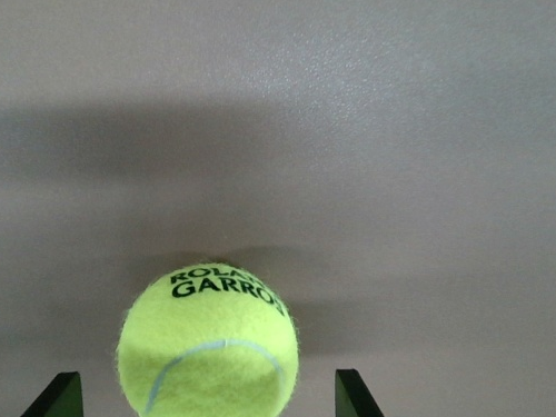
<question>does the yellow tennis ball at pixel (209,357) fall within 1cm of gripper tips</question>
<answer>No</answer>
